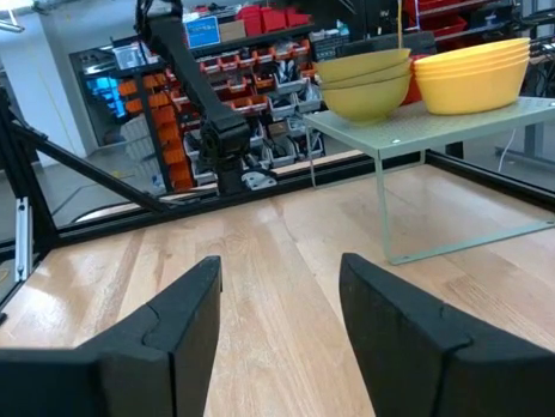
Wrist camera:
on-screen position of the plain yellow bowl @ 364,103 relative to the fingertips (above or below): Above
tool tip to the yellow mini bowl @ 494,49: 42.2 cm
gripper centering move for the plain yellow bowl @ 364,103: Right by 14.3 cm, then up by 0.3 cm
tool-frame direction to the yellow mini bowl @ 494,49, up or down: Up
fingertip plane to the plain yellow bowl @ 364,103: 39.6 cm
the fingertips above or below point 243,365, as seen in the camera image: Above
